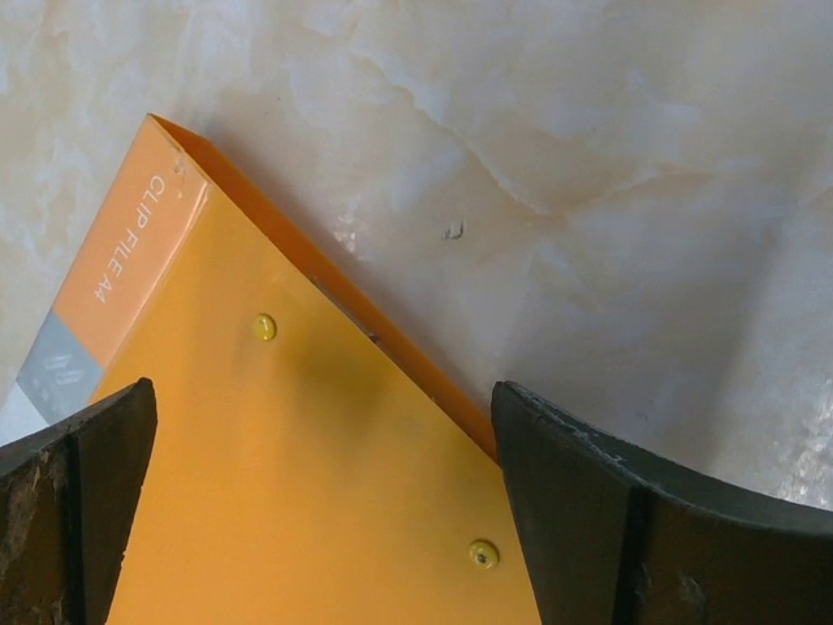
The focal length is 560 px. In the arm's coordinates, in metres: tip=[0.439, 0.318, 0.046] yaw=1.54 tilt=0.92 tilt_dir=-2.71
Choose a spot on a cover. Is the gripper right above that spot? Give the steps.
Cover: at (306, 495)
Where the gripper would land: (342, 386)
Error right in the image ≈ -0.015 m
Error up in the image ≈ -0.035 m
Image right, in the arm's axes = (cos(yaw), sin(yaw)) = (cos(1.54), sin(1.54)) = (0.031, 1.000)
Image up, in the arm's axes = (-sin(yaw), cos(yaw)) = (-1.000, 0.031)
Move = error right · image right + error up · image up = -0.015 · (0.031, 1.000) + (-0.035) · (-1.000, 0.031) = (0.035, -0.016) m
Target = tip + move = (0.439, 0.318) + (0.035, -0.016) = (0.474, 0.302) m
Distance to move = √(0.035² + (-0.016)²) = 0.038 m
Lined up (within 0.02 m)? 0.038 ≥ 0.02, so no
